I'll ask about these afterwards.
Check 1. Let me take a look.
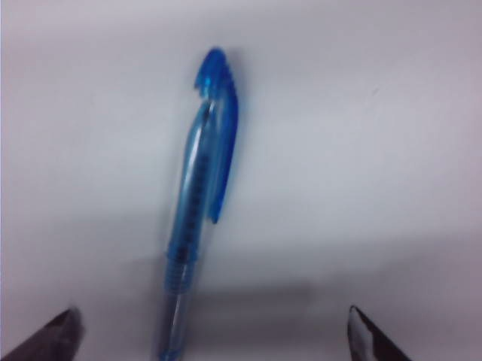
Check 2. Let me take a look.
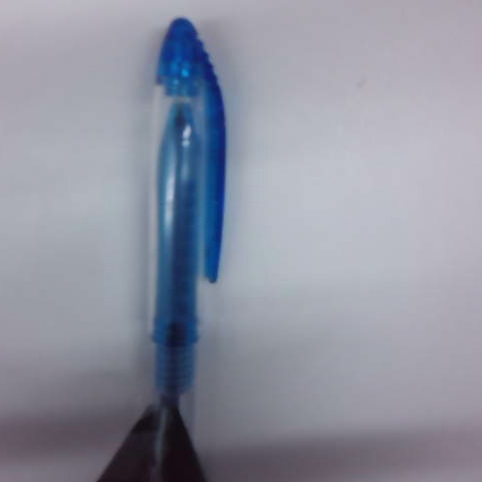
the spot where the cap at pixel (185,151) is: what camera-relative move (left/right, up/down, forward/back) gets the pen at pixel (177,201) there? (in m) right by 0.002 meters, then up by 0.011 meters, then back by 0.003 meters
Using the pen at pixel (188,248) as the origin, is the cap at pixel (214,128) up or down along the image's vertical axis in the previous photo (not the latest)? up
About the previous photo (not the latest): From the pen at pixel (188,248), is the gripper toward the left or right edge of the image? right
